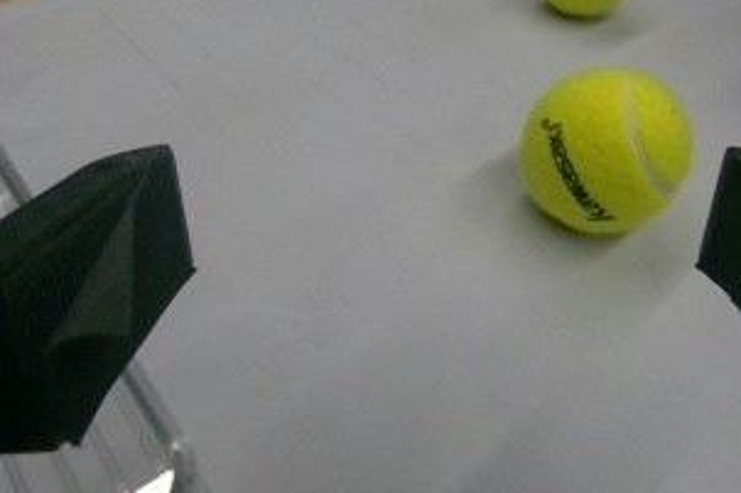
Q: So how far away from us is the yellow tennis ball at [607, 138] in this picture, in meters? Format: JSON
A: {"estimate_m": 0.195}
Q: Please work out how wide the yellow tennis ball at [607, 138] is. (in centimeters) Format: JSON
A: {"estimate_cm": 6.4}
